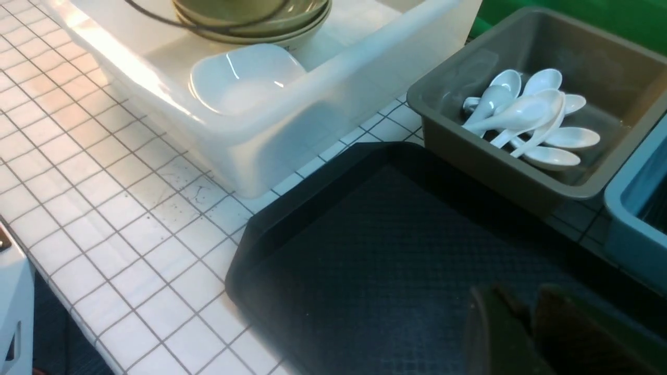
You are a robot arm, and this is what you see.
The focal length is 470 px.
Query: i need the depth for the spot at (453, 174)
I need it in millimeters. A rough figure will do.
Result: 591 millimetres
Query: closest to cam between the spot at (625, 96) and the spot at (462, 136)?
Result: the spot at (462, 136)
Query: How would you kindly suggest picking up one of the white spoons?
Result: Gently, by its handle
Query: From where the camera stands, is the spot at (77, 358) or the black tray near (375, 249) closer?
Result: the black tray near (375, 249)
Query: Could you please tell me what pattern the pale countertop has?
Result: A grid of square tiles
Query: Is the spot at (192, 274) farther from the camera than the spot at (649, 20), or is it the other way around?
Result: the spot at (649, 20)
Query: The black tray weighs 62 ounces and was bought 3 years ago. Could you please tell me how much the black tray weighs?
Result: The black tray weighs 62 ounces.
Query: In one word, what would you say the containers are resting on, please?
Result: Tiles
